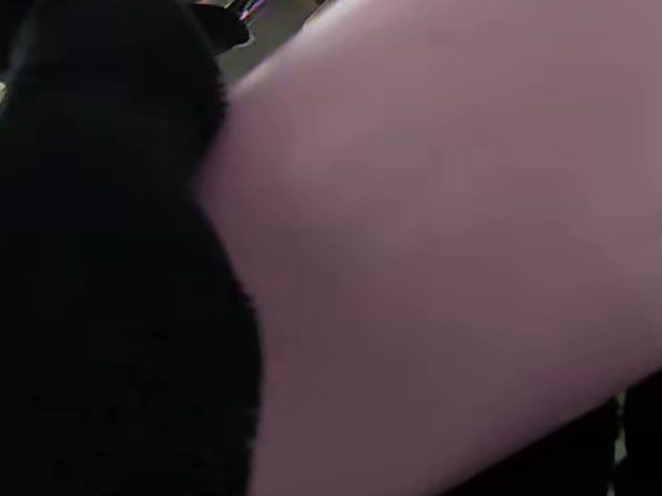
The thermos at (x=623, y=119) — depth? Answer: ~7.6 cm.
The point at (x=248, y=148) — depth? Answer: ~9.1 cm.
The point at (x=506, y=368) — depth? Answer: ~8.9 cm.
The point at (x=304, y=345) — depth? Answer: ~9.1 cm.
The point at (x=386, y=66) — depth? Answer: ~8.4 cm.
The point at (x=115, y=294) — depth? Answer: ~6.6 cm.
